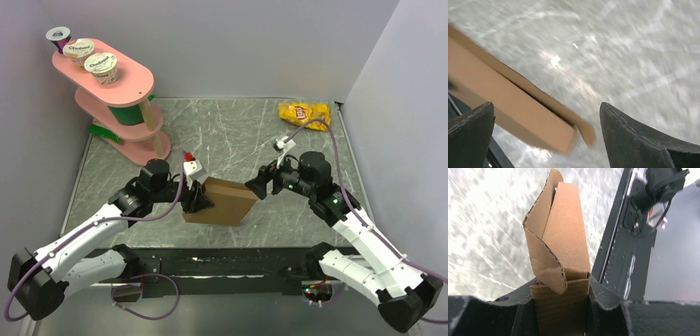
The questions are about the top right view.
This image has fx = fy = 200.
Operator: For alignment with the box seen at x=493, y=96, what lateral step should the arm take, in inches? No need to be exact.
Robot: For the box seen at x=493, y=96: 2 inches left.
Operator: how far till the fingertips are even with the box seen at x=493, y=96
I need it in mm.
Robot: 36 millimetres or so.
